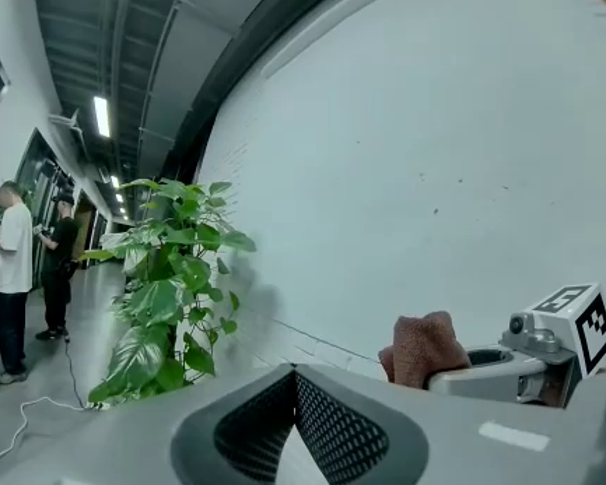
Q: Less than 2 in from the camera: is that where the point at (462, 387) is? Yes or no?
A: No.
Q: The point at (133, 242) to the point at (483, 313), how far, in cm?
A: Close to 98.3 cm.
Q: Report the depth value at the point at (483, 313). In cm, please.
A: It's about 33.4 cm away.
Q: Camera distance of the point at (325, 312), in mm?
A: About 609 mm.
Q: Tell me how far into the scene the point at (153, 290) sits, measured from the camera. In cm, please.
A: I'd say 45.6 cm.
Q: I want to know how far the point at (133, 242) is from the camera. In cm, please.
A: Its depth is about 60.1 cm.
